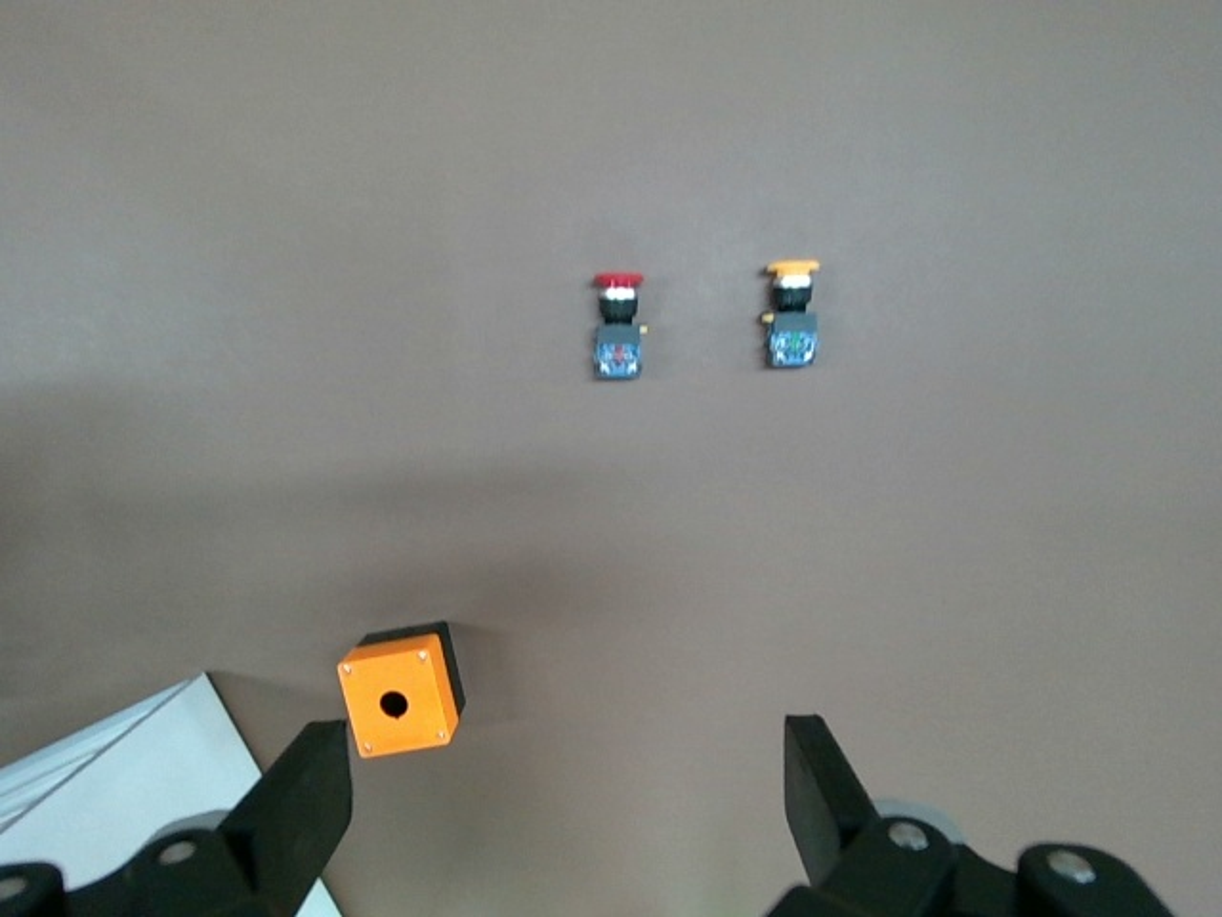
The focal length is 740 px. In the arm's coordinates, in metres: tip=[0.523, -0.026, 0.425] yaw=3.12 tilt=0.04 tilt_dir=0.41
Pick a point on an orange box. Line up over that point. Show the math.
Orange box: pixel (401, 682)
Spot straight below the gripper: (614, 465)
Offset right in the picture ≈ -0.159 m
Offset up in the picture ≈ -0.154 m
Picture right, in the arm's axes = (cos(yaw), sin(yaw)) = (cos(3.12), sin(3.12)) = (-1.000, 0.022)
Picture up, in the arm's axes = (-sin(yaw), cos(yaw)) = (-0.022, -1.000)
Move = offset right × picture right + offset up × picture up = -0.159 × (-1.000, 0.022) + (-0.154) × (-0.022, -1.000) = (0.162, 0.151) m
Goal = tip + move = (0.523, -0.026) + (0.162, 0.151) = (0.685, 0.125) m
Length of the move = √(0.162² + 0.151²) = 0.221 m
Lined up already (within 0.02 m)? 0.221 ≥ 0.02, so no
